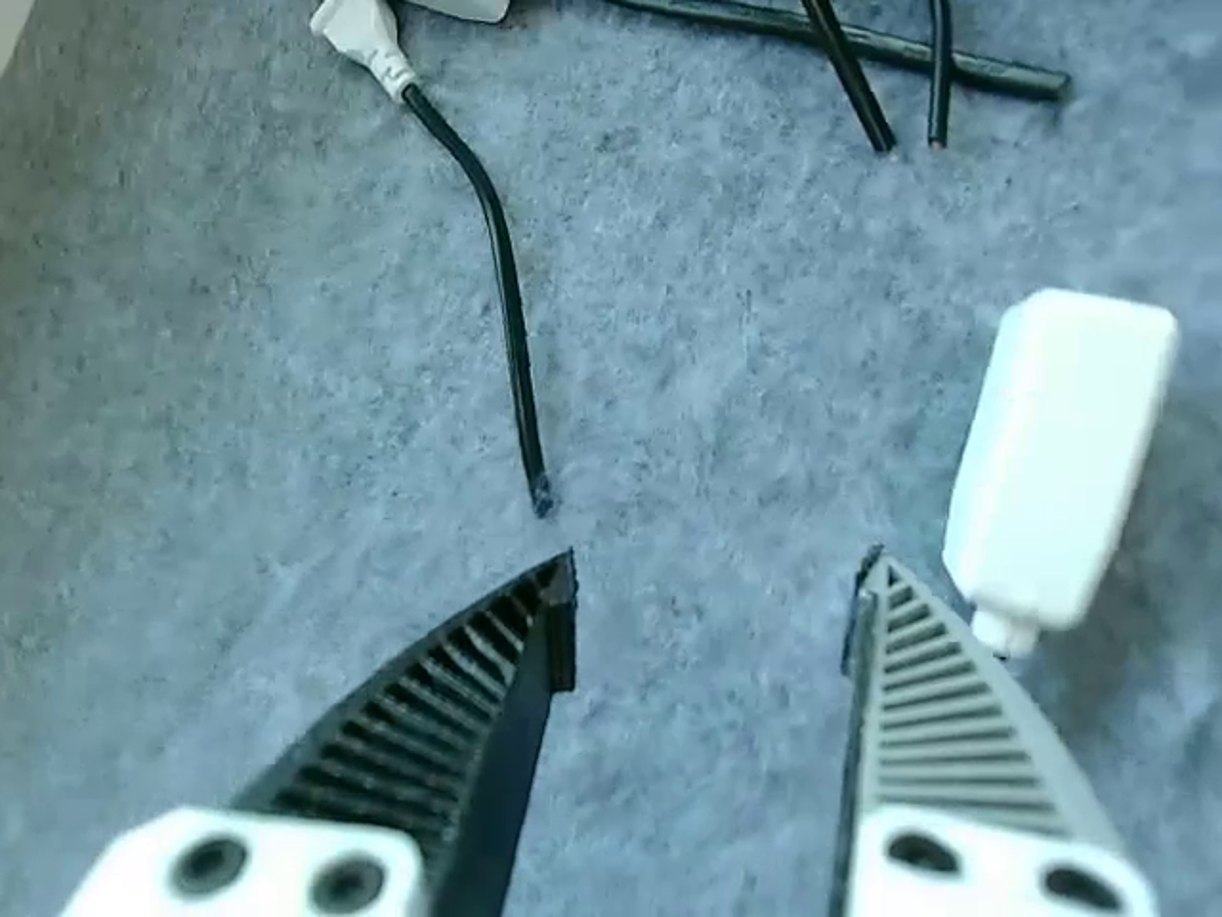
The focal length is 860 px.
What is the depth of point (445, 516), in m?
0.208
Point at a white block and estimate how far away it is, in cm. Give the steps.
Position in the image: (1056, 455)
Opposite edges: (965, 448), (1132, 496)
Size in the image = sqrt((1132 - 965)**2 + (496 - 448)**2) = 174 px
Real size ~ 2.6 cm
Distance from the camera = focal length * real size / size in the image = 860 * 2.6 / 174 = 12.9 cm
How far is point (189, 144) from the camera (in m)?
0.260
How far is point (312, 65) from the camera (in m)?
0.237
